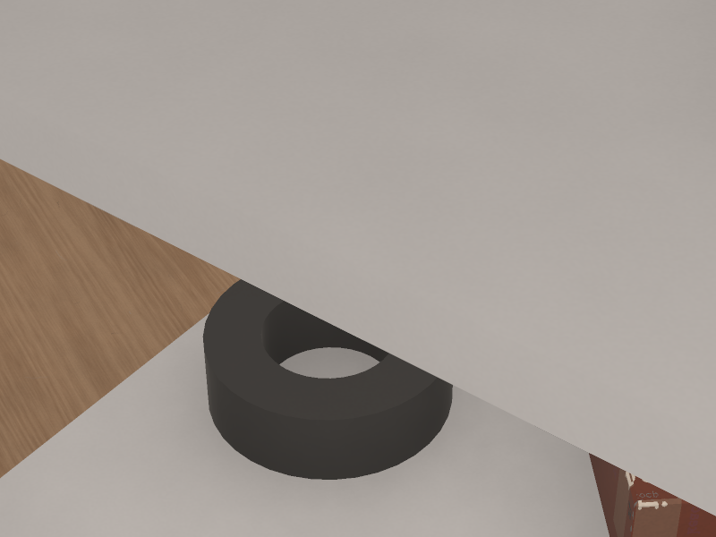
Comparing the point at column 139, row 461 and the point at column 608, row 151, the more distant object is the point at column 139, row 461.
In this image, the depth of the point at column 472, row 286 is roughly 9.0 in.
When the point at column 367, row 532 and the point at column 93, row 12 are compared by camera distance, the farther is the point at column 367, row 532.
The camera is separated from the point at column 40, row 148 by 10.5 in.
